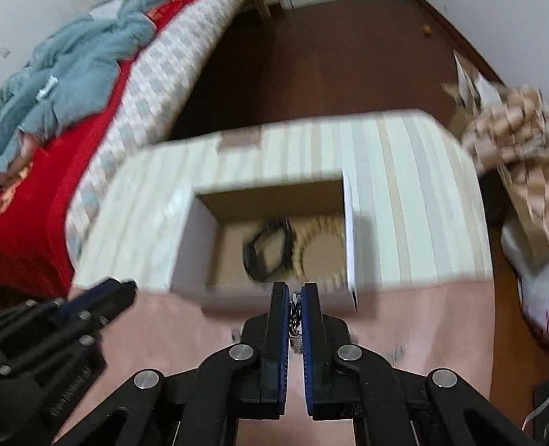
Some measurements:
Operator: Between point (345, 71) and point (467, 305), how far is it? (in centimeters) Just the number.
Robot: 128.1
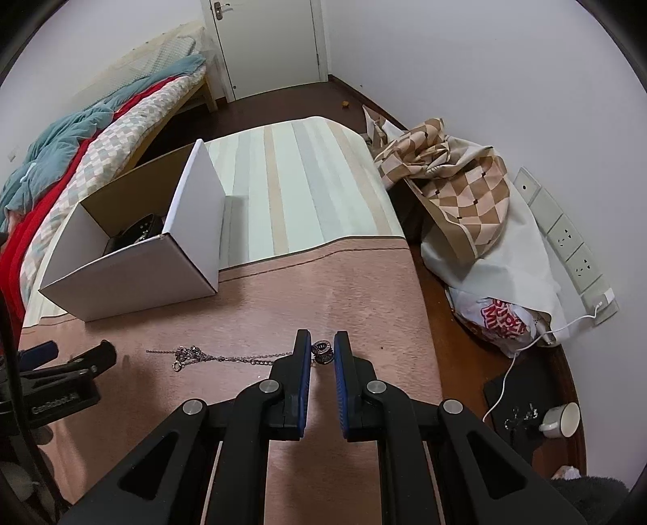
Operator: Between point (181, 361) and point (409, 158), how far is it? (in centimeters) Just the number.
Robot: 60.2
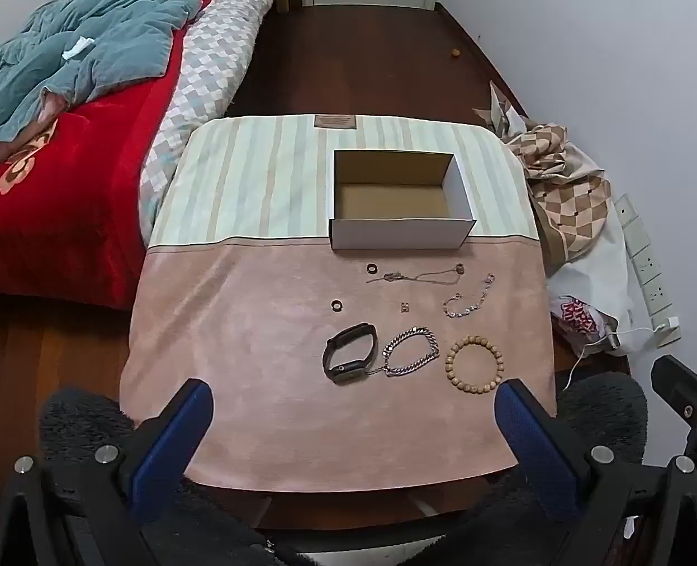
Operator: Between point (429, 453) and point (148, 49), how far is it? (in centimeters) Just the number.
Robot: 94.0
